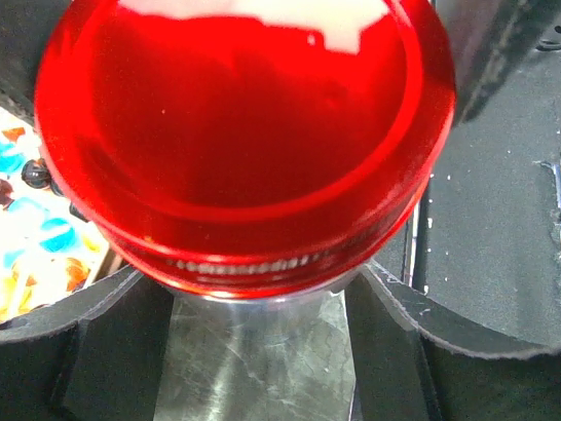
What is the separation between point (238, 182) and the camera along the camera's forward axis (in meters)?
0.053

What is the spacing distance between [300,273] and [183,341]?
0.377 feet

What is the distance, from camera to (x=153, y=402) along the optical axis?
11.5 centimetres

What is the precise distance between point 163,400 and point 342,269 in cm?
11.9

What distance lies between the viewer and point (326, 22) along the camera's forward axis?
0.061 metres

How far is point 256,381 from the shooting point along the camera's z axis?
0.499 ft

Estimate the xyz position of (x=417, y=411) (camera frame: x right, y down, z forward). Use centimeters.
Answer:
(2.4, 3.5, 7.0)

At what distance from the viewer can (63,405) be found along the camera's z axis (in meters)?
0.067

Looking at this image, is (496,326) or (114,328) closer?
(114,328)

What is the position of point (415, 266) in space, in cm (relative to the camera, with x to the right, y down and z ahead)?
(5.8, 2.4, 17.3)

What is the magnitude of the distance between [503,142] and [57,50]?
0.200 metres

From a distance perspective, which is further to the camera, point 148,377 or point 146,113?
point 148,377

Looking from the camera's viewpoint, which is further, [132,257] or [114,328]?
[114,328]

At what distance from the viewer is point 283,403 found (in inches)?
5.88

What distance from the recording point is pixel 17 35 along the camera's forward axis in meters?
0.061

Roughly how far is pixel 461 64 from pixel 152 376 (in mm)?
109

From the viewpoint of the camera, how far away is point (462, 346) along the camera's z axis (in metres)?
0.063

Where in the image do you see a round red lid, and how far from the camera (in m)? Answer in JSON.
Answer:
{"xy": [245, 113], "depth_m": 0.056}
